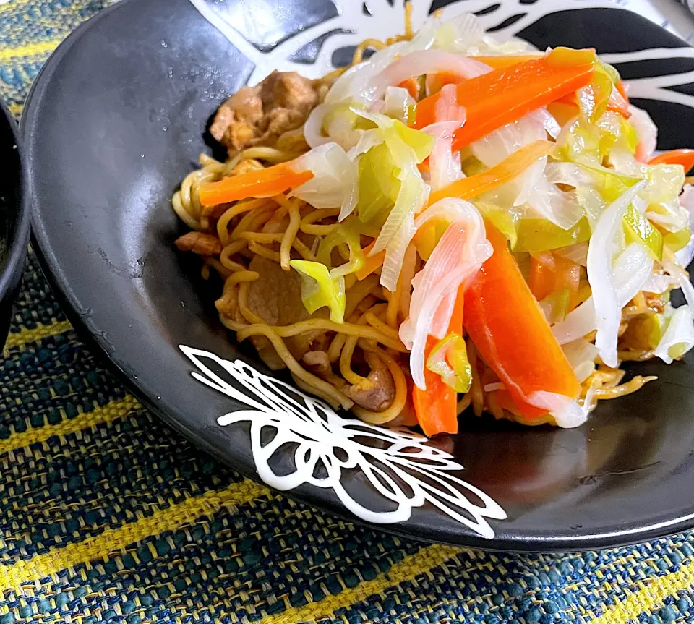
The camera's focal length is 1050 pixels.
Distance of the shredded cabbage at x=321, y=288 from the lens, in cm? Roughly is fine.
28

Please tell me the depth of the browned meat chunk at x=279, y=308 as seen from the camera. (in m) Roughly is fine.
0.30

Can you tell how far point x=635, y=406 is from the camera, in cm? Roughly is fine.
31

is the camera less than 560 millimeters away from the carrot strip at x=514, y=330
yes

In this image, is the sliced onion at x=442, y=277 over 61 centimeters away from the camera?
no

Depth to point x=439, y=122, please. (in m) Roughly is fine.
0.30

